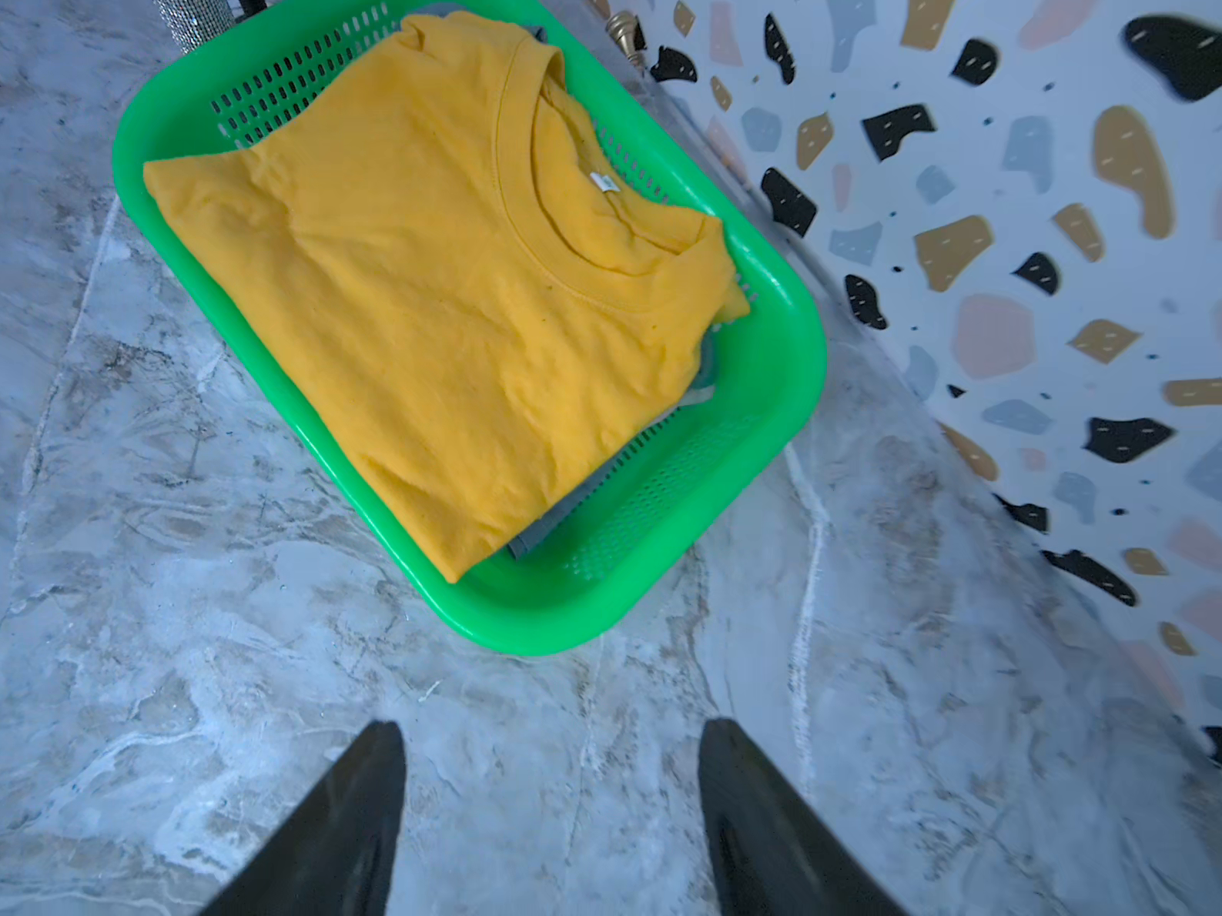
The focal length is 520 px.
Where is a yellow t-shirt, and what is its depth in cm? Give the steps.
Location: (480, 305)
Endpoints: (330, 86), (620, 447)
Apparent size = sqrt((620 - 330)^2 + (447 - 86)^2) = 463 px
Physical size: about 25.8 cm
Depth = focal length * physical size / apparent size = 520 * 25.8 / 463 = 29.0 cm
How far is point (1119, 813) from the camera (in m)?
0.351
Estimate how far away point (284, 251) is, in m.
0.271
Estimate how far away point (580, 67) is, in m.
0.325
